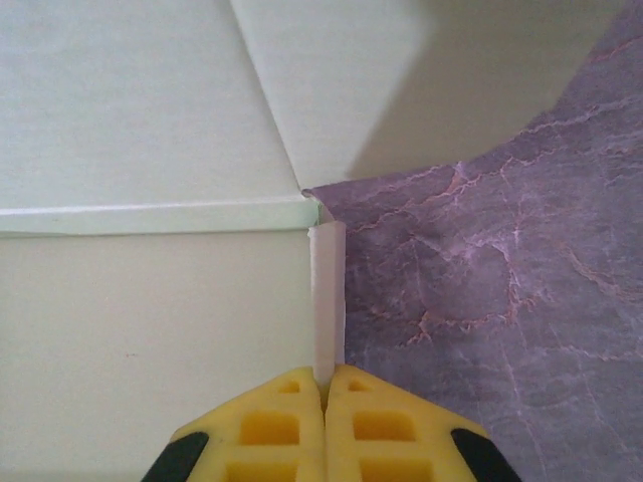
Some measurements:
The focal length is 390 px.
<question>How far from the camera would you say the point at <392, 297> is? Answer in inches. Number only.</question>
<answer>5.7</answer>
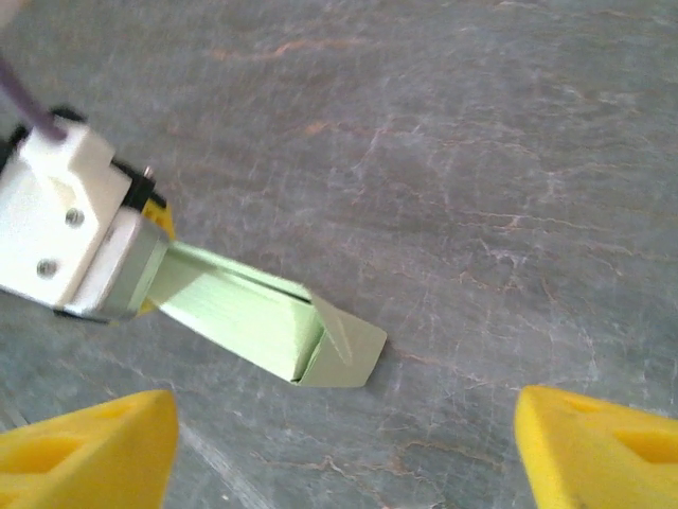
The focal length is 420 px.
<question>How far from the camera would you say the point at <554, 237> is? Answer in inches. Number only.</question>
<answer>11.7</answer>
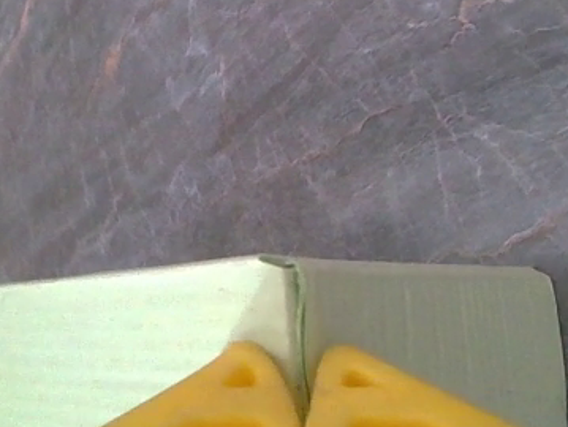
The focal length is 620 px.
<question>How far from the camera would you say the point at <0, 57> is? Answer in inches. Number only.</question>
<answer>15.7</answer>
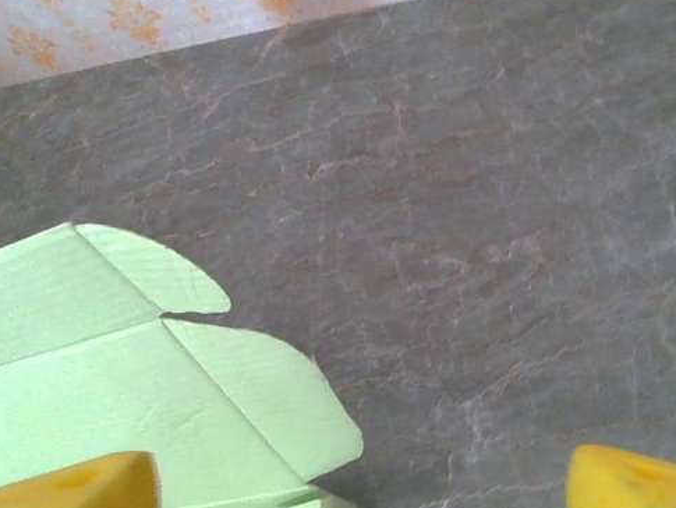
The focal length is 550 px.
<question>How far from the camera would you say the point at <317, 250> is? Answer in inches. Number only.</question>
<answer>12.9</answer>
